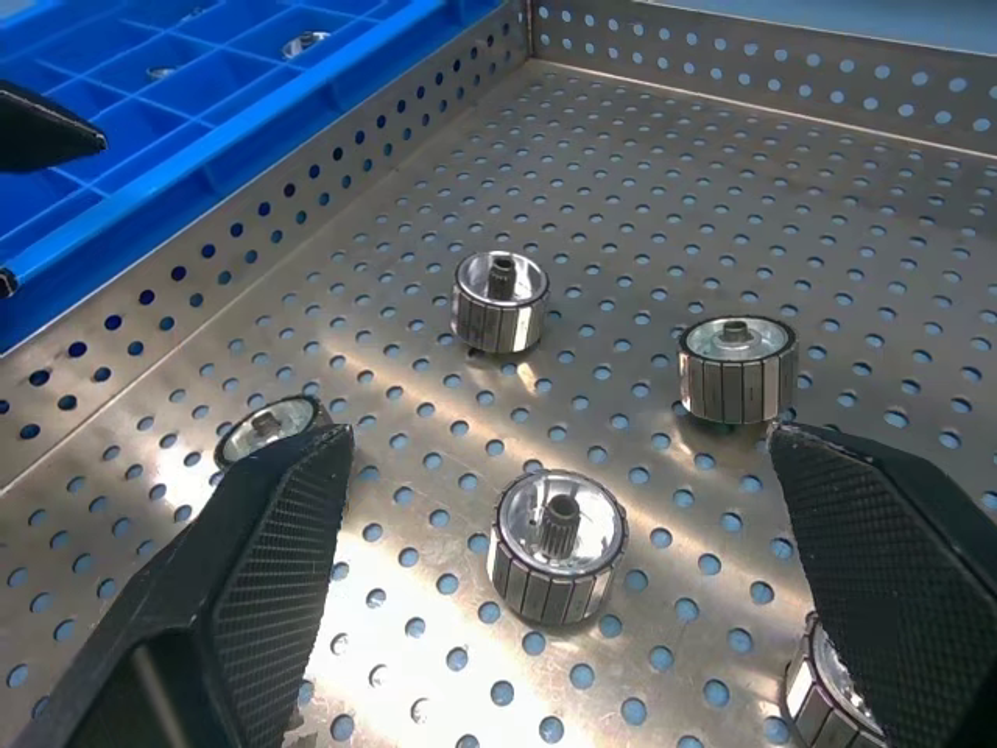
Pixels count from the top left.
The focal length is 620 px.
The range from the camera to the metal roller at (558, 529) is 16.7cm.
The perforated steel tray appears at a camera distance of 31.1cm.
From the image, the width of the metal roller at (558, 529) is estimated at 3.5cm.
